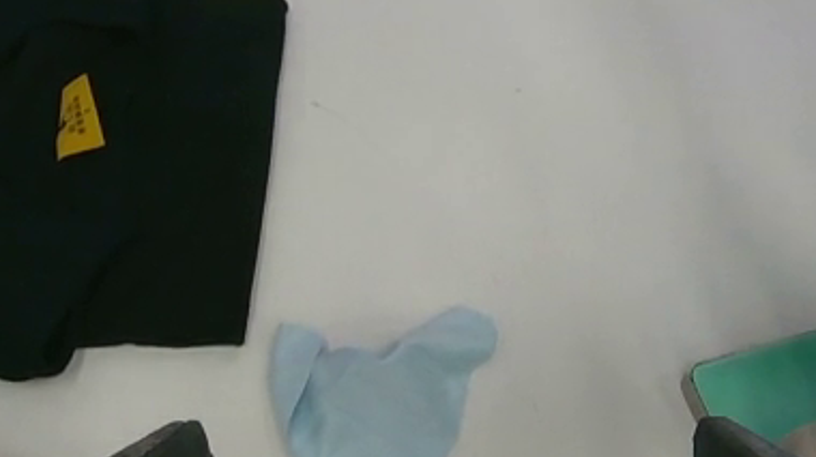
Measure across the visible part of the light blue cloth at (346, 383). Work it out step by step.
Physical size ≈ 10.5 cm
Edges: (273, 353), (457, 429)
Size in pixels = √((457 - 273)² + (429 - 353)²) = 199 px
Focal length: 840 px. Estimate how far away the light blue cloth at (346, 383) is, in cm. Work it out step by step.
Distance from the camera = focal length · physical size / size in pixels = 840 · 10.5 / 199 = 44.3 cm
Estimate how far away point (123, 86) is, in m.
0.50
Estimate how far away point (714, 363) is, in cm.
45.9
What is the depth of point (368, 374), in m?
0.42
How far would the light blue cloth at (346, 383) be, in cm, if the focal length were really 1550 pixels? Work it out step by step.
Distance from the camera = focal length · physical size / size in pixels = 1550 · 10.5 / 199 = 81.8 cm
